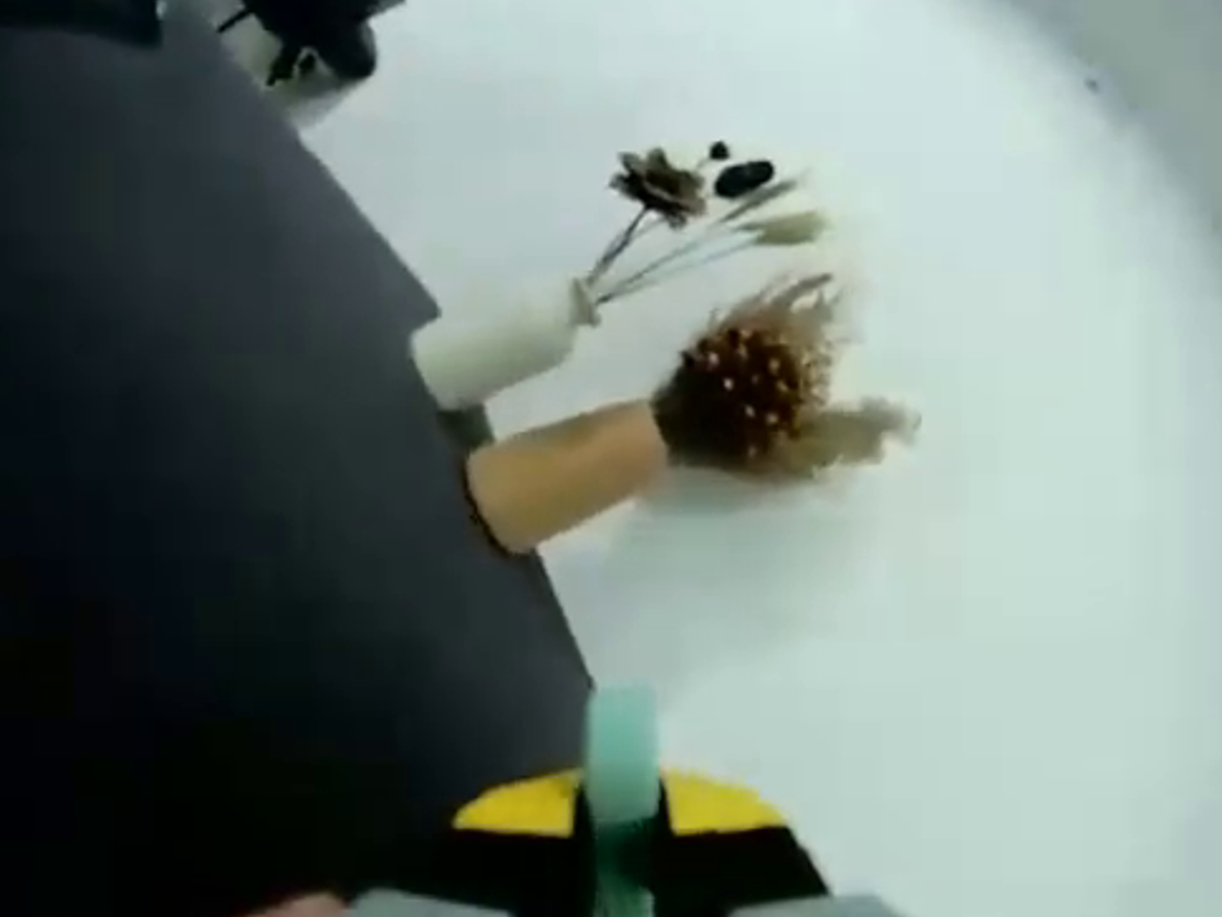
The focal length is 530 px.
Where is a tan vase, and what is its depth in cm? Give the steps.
Pixel: (561, 471)
Opposite edges: (548, 426), (593, 516)
Span in the image = √((593 - 548)² + (516 - 426)²) = 101 px
Real span ≈ 7.3 cm
Distance from the camera = focal length · real span / span in the image = 530 · 7.3 / 101 = 38.3 cm
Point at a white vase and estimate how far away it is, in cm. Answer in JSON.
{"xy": [493, 344], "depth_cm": 36.1}
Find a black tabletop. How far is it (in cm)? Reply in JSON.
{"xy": [170, 541], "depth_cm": 9.4}
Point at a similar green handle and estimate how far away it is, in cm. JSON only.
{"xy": [617, 781], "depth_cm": 9.3}
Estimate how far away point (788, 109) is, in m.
0.548
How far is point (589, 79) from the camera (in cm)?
57.8
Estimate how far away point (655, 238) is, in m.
0.530
